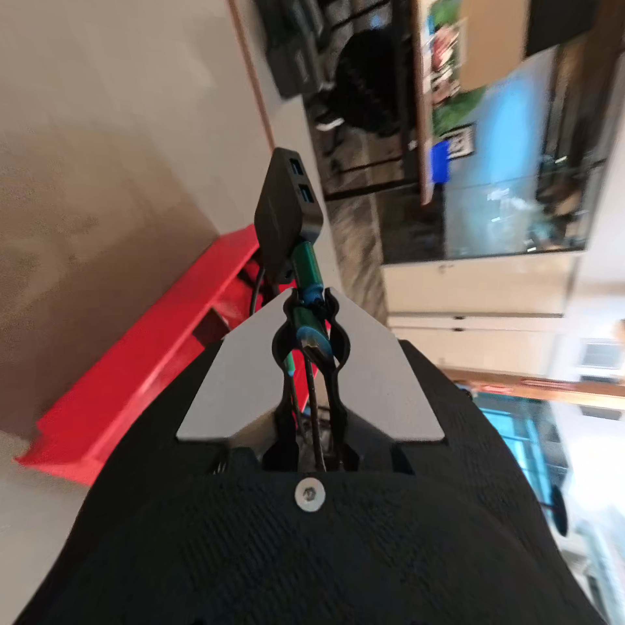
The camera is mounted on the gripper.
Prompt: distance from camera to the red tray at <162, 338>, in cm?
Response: Estimated at 20.2 cm.

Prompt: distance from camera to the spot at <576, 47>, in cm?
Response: Estimated at 238.7 cm.

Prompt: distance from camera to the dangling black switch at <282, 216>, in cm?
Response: Estimated at 14.4 cm.

